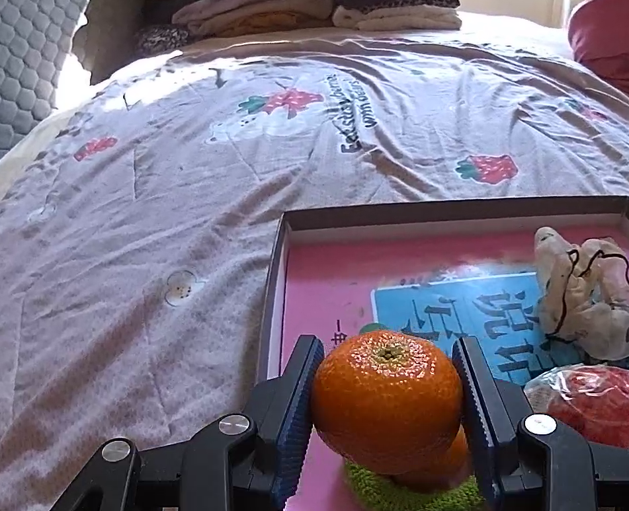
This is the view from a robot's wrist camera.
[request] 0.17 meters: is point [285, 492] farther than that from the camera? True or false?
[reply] false
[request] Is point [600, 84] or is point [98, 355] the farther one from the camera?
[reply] Point [600, 84] sits farther back.
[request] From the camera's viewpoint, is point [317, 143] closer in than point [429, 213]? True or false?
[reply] false
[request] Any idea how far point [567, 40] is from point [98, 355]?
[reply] roughly 1.35 meters
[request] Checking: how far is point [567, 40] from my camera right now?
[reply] Roughly 0.95 meters from the viewpoint.
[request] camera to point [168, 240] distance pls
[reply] The camera is 0.32 meters from point [168, 240].
